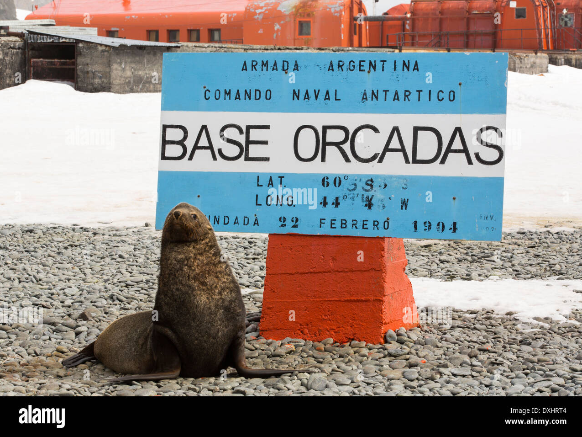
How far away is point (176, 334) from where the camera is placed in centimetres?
425

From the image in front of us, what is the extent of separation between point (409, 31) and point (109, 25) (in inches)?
636

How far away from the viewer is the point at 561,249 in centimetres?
926

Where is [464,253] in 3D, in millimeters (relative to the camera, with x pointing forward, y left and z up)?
(9221, -2387, -476)

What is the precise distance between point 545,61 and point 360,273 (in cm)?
2814

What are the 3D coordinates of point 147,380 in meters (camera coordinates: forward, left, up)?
(4.17, 0.89, -1.01)

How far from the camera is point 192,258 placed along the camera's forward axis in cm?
428

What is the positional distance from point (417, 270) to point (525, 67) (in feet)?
79.0

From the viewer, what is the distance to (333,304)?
512 centimetres

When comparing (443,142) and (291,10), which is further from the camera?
(291,10)

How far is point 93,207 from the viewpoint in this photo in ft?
40.6

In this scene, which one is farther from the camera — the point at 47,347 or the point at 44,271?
the point at 44,271

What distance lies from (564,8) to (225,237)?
3024 centimetres

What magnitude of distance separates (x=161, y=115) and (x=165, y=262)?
148 cm

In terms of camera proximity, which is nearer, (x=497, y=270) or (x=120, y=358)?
(x=120, y=358)

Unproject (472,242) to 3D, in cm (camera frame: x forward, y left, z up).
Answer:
(1012, -274, -37)

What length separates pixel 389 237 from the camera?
16.7ft

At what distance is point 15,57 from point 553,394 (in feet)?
78.0

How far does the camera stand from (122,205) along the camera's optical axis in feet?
41.2

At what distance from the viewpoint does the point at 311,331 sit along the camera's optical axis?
17.0 ft

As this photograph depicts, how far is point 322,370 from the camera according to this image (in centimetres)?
444
